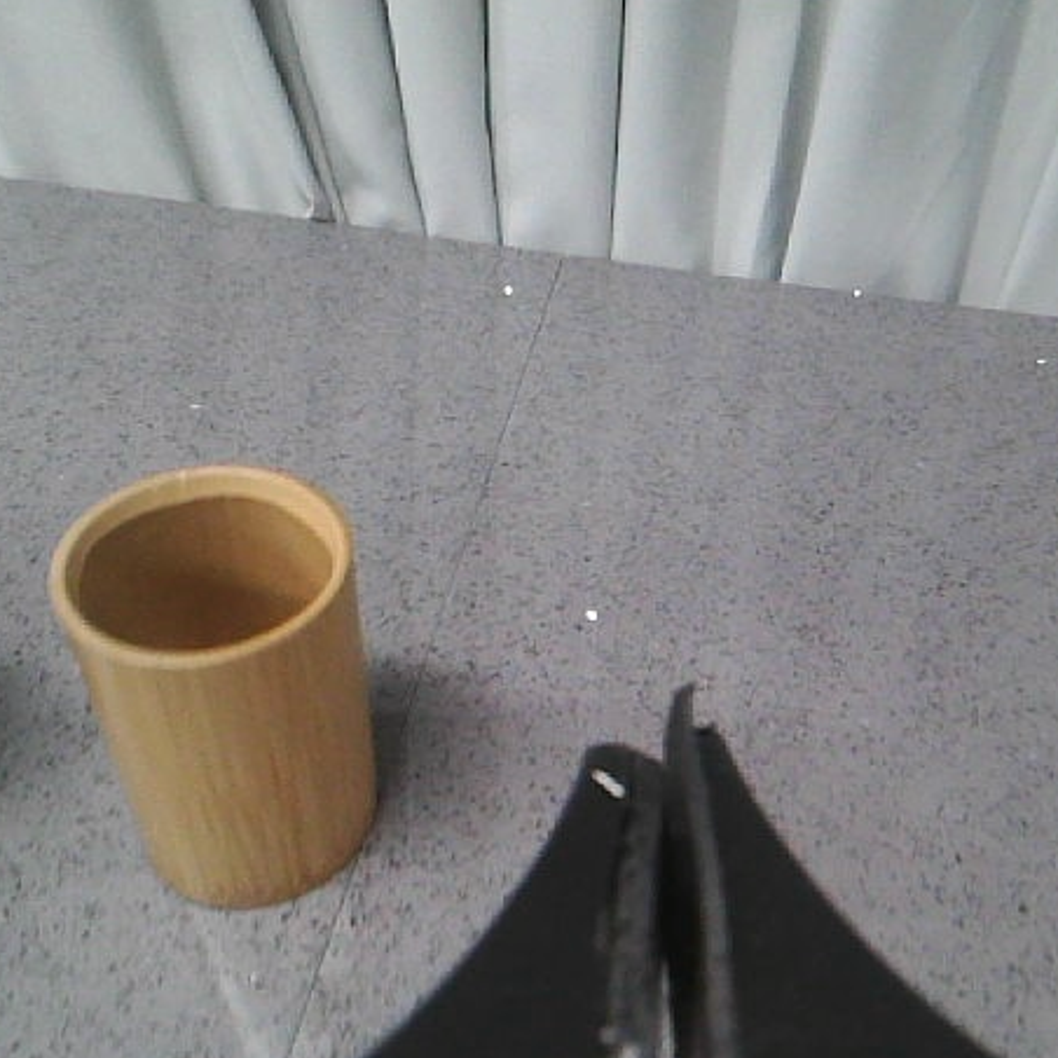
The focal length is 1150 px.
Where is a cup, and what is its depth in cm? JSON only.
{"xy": [204, 593], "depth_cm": 38.0}
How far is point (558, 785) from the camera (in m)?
0.438
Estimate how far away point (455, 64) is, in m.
0.662
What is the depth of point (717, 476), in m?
0.583
